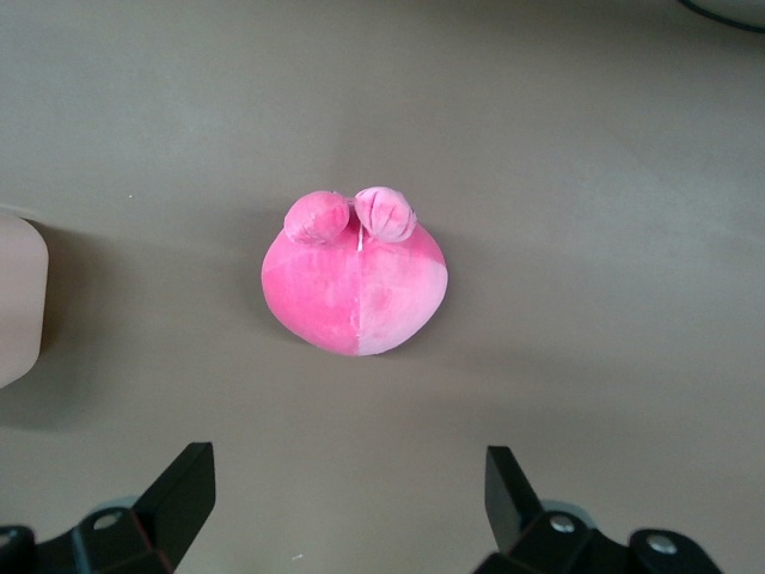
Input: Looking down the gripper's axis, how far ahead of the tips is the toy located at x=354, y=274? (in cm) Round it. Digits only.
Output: 26
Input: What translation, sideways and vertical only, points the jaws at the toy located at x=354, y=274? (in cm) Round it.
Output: 1 left, 4 up
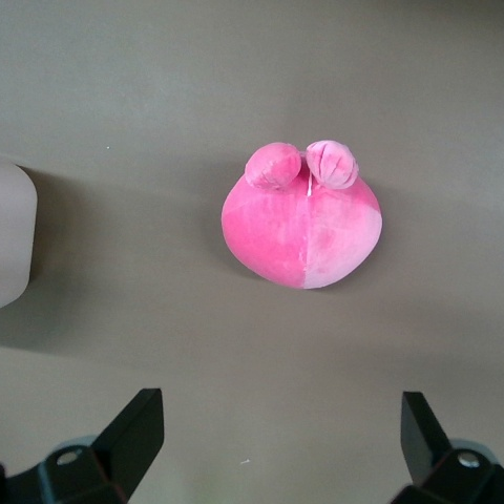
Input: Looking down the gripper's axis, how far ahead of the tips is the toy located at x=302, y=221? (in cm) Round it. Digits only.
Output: 27
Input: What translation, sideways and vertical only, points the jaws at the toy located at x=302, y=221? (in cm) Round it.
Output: 0 right, 6 up
